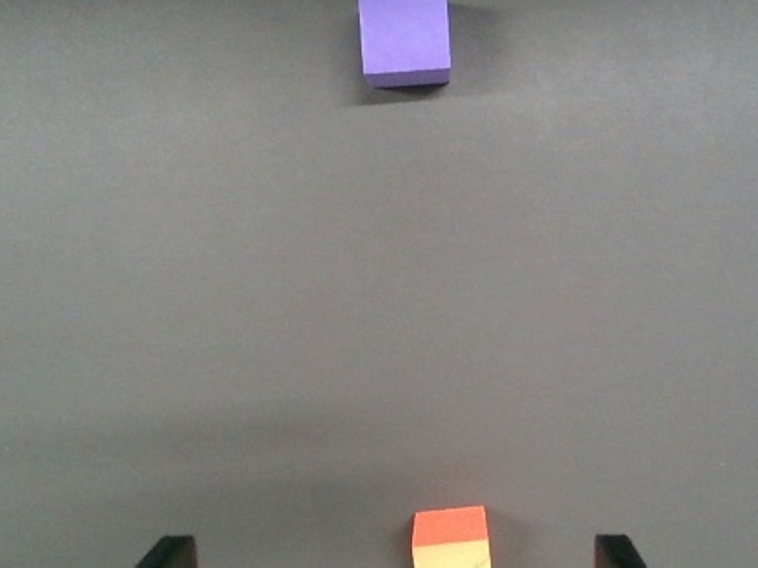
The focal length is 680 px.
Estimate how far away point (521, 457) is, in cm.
57.7
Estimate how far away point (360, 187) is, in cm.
54.2
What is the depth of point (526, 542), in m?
0.590
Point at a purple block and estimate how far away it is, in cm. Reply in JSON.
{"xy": [404, 28], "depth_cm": 46.7}
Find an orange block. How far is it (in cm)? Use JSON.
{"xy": [454, 563], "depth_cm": 53.1}
